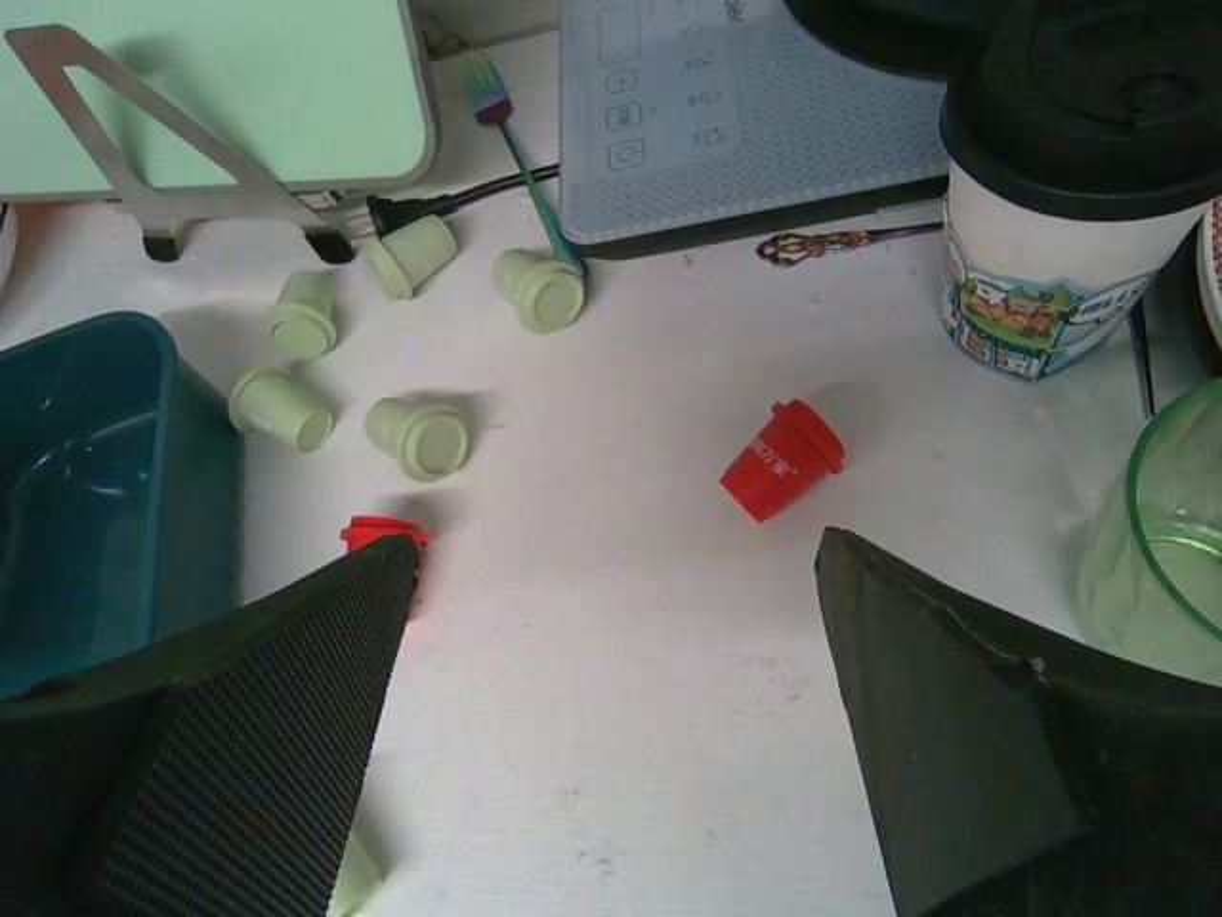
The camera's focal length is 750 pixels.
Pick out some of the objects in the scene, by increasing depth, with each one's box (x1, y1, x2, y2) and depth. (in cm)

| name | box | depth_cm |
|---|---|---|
| green glass cup | [1077, 378, 1222, 686] | 18.2 |
| white paper coffee cup | [941, 164, 1207, 380] | 25.5 |
| red small cup | [720, 399, 846, 522] | 28.1 |
| pale green small cup | [365, 397, 470, 483] | 33.0 |
| pale green small cup | [493, 248, 586, 334] | 35.1 |
| pale green small cup | [227, 367, 334, 453] | 35.6 |
| light green board | [0, 0, 433, 201] | 35.7 |
| pale green small cup | [263, 271, 338, 359] | 38.0 |
| pale green small cup | [361, 216, 458, 300] | 38.4 |
| teal plastic bin | [0, 313, 242, 697] | 38.9 |
| iridescent metal fork | [460, 50, 586, 277] | 45.3 |

